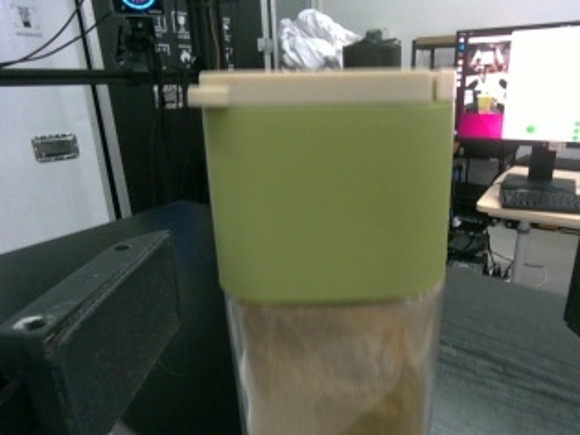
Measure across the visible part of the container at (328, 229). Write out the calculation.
Actual size ≈ 5.5 cm
Edges: (218, 255), (444, 255)
Size in the image = 444 − 218 = 226 px
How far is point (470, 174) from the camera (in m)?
2.818
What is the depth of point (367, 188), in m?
0.085
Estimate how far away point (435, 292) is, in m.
0.102
